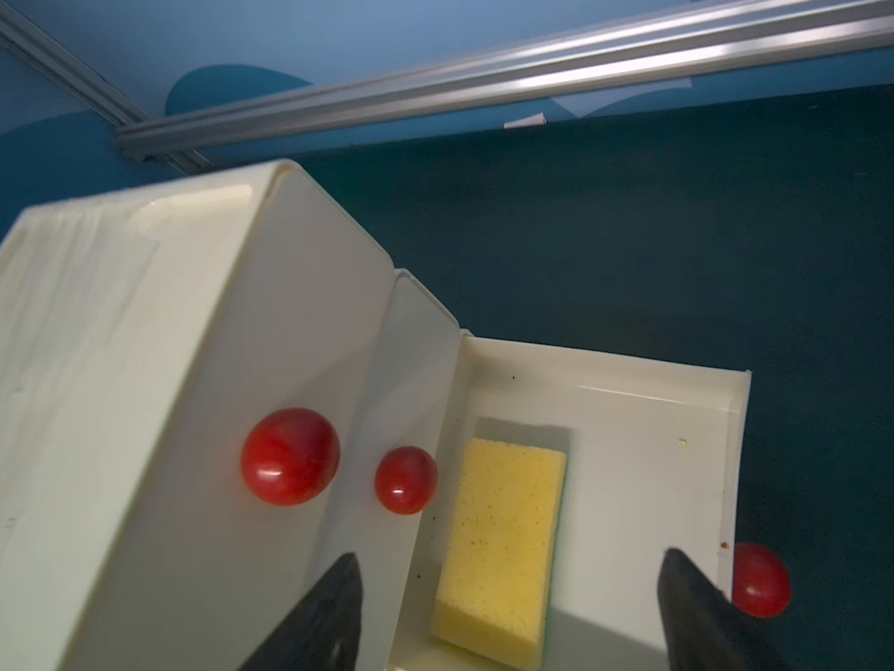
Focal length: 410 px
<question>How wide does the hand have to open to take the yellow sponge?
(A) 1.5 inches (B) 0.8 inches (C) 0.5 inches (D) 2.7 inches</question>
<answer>(D) 2.7 inches</answer>
